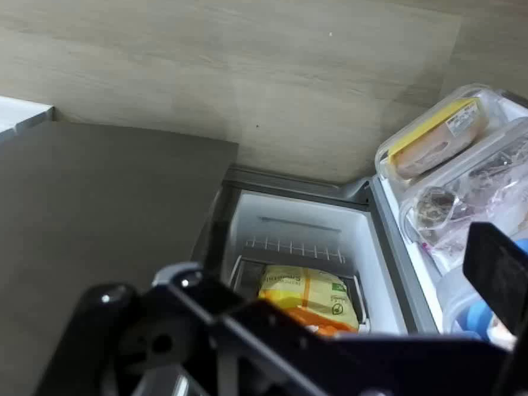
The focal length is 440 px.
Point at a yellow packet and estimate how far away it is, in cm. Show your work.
Position in the image: (306, 295)
Edges: (265, 268), (358, 322)
Span in pixels = √((358 - 265)² + (322 - 268)²) = 108 px
Actual span ≈ 22.4 cm
Depth = focal length × actual span / span in pixels = 440 × 22.4 / 108 = 91.3 cm
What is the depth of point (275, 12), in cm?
94.6
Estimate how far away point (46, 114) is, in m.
1.081
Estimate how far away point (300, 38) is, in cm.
96.7
